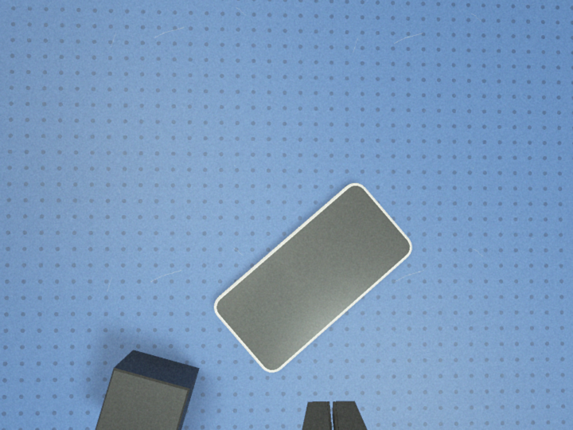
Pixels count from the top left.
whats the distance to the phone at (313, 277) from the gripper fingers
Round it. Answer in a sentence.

From the fingertips, the distance to the phone at (313, 277) comes to 27 centimetres.

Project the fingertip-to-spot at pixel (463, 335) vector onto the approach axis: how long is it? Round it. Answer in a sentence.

Along the tool axis, the spot at pixel (463, 335) sits beyond the tool tip by 21 centimetres.

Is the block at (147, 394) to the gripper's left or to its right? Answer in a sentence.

The side of the gripper that the block at (147, 394) is on is the left.

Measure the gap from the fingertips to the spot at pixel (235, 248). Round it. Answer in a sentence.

Distance from the claw tips to the spot at pixel (235, 248) is estimated at 28 centimetres.

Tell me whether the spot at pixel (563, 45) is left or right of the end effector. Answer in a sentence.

To bring the tool in line with the spot at pixel (563, 45), nudge it right.

